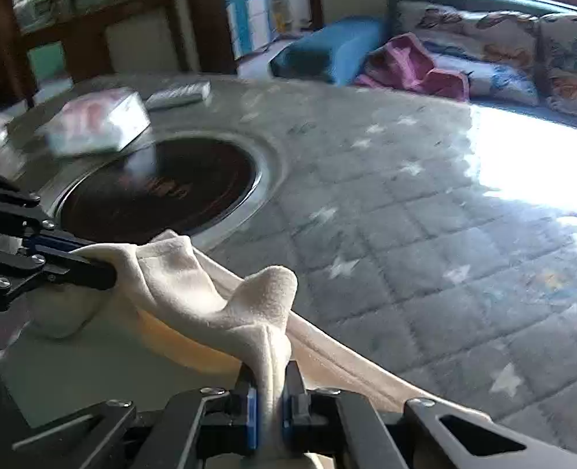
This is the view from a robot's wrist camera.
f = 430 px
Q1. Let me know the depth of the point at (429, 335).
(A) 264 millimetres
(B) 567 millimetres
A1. A

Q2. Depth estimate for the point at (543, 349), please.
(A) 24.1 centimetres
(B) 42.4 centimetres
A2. A

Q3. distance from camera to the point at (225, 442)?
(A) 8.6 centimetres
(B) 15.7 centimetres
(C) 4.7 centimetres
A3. A

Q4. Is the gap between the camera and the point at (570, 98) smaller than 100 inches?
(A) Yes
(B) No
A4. A

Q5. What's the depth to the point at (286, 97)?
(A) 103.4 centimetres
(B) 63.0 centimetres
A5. B

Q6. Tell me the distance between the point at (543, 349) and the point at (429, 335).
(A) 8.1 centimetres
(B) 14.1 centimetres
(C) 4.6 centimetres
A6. A

